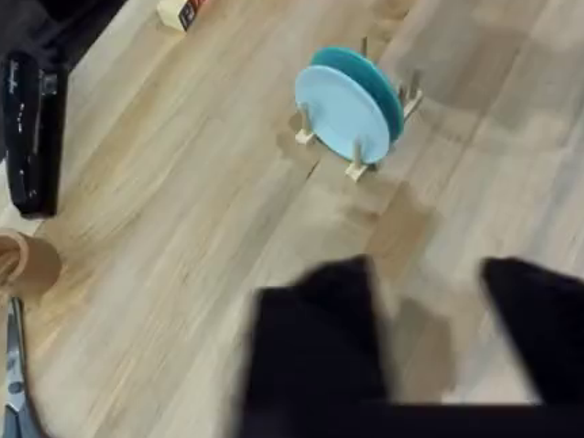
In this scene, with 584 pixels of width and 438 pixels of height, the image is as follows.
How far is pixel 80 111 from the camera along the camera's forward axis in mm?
587

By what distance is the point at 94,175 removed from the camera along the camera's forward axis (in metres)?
0.56

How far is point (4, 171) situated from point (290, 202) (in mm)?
324

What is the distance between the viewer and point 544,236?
49.5 cm

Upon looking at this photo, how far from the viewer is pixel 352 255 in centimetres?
50.6

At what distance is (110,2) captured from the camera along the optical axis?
1660 mm

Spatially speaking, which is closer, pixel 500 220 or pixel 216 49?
pixel 500 220

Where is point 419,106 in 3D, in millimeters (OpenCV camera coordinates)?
(143, -126, 551)

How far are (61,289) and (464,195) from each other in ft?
1.43

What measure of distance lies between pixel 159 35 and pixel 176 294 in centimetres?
31.6

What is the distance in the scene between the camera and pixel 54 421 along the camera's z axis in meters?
0.49

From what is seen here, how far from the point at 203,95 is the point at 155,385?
1.053 ft

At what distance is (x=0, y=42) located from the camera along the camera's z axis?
1689mm

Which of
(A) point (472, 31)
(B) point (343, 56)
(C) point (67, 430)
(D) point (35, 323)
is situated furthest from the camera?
(A) point (472, 31)

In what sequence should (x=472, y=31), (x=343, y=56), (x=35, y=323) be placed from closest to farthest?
(x=343, y=56), (x=35, y=323), (x=472, y=31)

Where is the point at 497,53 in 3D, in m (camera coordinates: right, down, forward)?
(0.236, -0.189, 0.561)

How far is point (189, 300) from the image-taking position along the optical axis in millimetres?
509

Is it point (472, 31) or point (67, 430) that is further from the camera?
point (472, 31)

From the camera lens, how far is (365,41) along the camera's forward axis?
57.1 cm

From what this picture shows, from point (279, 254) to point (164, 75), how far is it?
258mm

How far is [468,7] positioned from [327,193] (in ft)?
0.93

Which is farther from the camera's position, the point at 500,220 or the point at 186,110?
the point at 186,110

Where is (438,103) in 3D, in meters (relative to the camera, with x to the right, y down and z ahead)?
(0.164, -0.129, 0.549)
